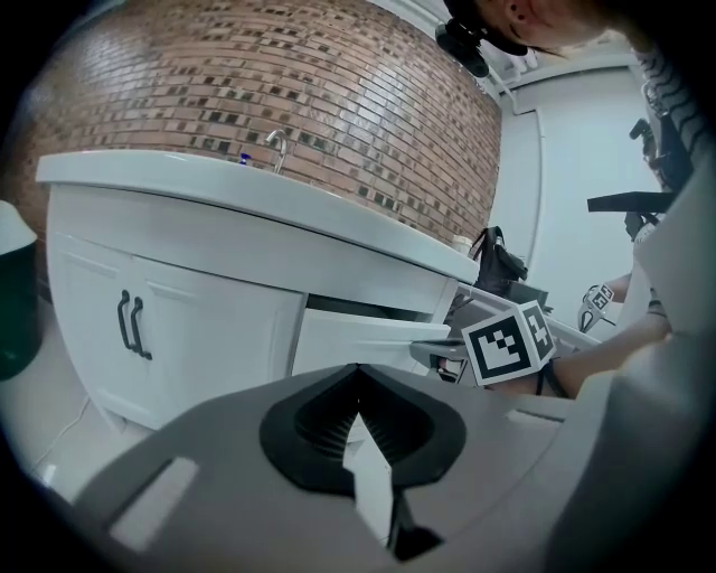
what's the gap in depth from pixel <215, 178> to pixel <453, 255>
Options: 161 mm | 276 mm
161 mm
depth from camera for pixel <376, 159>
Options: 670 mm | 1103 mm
670 mm
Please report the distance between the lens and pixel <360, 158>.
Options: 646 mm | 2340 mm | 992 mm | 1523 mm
646 mm
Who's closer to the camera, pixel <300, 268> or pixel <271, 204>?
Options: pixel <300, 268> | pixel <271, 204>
pixel <271, 204>
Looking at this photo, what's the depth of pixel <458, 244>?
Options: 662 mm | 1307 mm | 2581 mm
662 mm
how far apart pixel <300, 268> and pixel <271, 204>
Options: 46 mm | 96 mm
96 mm
